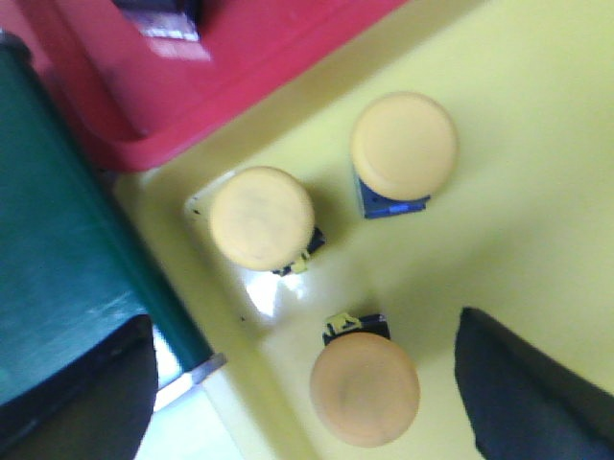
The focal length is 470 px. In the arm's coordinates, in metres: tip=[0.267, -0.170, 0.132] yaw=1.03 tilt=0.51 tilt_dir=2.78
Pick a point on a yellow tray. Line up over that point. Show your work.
Yellow tray: pixel (512, 241)
Where the gripper would land: (336, 321)
Offset right in the image ≈ 0.086 m
Offset up in the image ≈ 0.035 m
Image right, in the arm's axes = (cos(yaw), sin(yaw)) = (cos(1.03), sin(1.03)) = (0.515, 0.857)
Image up, in the arm's axes = (-sin(yaw), cos(yaw)) = (-0.857, 0.515)
Move = offset right × image right + offset up × image up = 0.086 × (0.515, 0.857) + 0.035 × (-0.857, 0.515) = (0.014, 0.092) m
Target = tip + move = (0.267, -0.170) + (0.014, 0.092) = (0.281, -0.078) m
Distance to move = √(0.014² + 0.092²) = 0.093 m
Lined up to begin with (within 0.02 m)? 0.093 ≥ 0.02, so no
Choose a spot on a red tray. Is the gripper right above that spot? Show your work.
Red tray: pixel (139, 98)
Where the gripper would land: (336, 321)
Offset right in the image ≈ -0.104 m
Offset up in the image ≈ 0.118 m
Image right, in the arm's axes = (cos(yaw), sin(yaw)) = (cos(1.03), sin(1.03)) = (0.515, 0.857)
Image up, in the arm's axes = (-sin(yaw), cos(yaw)) = (-0.857, 0.515)
Move = offset right × image right + offset up × image up = -0.104 × (0.515, 0.857) + 0.118 × (-0.857, 0.515) = (-0.155, -0.028) m
Target = tip + move = (0.267, -0.170) + (-0.155, -0.028) = (0.112, -0.198) m
Distance to move = √((-0.155)² + (-0.028)²) = 0.158 m
Lined up (within 0.02 m)? 0.158 ≥ 0.02, so no
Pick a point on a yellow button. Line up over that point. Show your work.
Yellow button: pixel (404, 138)
Where the gripper would land: (336, 321)
Offset right in the image ≈ 0.029 m
Offset up in the image ≈ 0.066 m
Image right, in the arm's axes = (cos(yaw), sin(yaw)) = (cos(1.03), sin(1.03)) = (0.515, 0.857)
Image up, in the arm's axes = (-sin(yaw), cos(yaw)) = (-0.857, 0.515)
Move = offset right × image right + offset up × image up = 0.029 × (0.515, 0.857) + 0.066 × (-0.857, 0.515) = (-0.042, 0.059) m
Target = tip + move = (0.267, -0.170) + (-0.042, 0.059) = (0.225, -0.111) m
Distance to move = √((-0.042)² + 0.059²) = 0.072 m
Lined up to begin with (within 0.02 m)? 0.072 ≥ 0.02, so no
